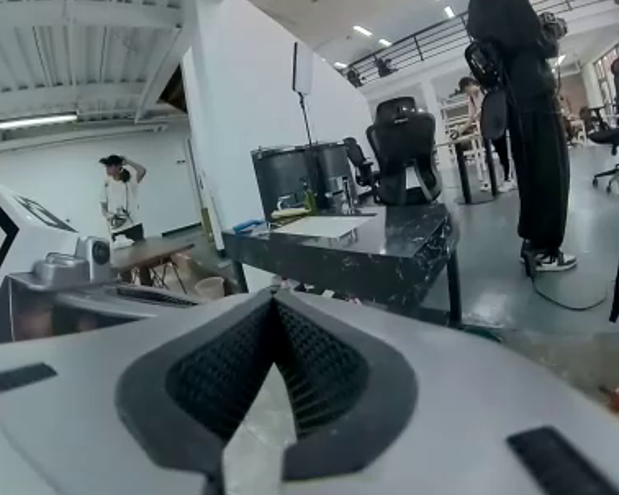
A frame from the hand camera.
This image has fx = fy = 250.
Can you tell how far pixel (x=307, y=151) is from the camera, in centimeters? about 238.4 cm
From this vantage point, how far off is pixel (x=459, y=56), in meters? about 4.207 m
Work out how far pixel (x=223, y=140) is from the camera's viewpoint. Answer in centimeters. about 157.3 cm
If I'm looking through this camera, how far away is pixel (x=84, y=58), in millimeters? about 1603 mm
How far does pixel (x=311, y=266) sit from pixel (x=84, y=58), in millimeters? about 3509 mm
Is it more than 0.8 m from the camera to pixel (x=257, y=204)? yes
